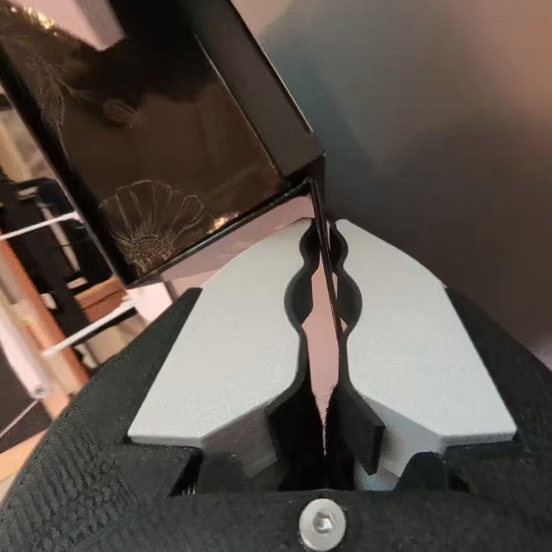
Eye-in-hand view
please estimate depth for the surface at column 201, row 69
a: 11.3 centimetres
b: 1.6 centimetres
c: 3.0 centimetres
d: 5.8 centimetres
a
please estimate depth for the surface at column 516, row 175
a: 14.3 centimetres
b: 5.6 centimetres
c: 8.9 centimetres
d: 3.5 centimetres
a
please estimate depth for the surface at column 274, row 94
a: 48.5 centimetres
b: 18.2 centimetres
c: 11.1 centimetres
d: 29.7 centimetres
c
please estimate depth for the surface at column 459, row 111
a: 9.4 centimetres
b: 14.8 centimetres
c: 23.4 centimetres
b
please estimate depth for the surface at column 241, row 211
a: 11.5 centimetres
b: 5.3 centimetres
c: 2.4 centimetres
a
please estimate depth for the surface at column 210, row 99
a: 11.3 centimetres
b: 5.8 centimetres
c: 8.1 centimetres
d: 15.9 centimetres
a
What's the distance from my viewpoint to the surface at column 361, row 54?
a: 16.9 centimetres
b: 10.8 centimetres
a
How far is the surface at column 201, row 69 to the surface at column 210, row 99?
0.9 centimetres.
